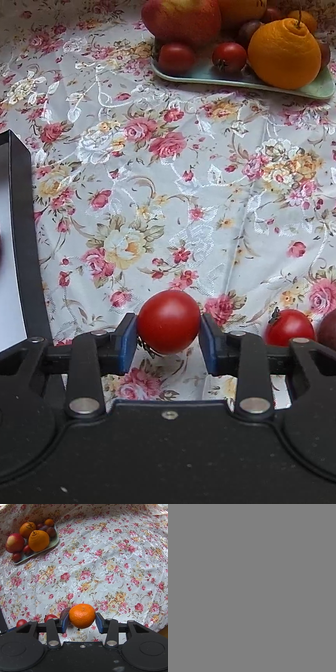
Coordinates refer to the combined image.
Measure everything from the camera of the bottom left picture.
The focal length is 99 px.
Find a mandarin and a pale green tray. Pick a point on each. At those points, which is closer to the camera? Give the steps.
Mandarin: at (82, 616), depth ≈ 12.1 cm
Pale green tray: at (54, 542), depth ≈ 28.3 cm
Comparison: 12.1 < 28.3
Closer: mandarin
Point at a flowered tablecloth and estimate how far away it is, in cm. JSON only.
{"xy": [94, 569], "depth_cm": 25.3}
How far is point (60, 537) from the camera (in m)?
0.294
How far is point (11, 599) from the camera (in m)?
0.253
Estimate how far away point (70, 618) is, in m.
0.125
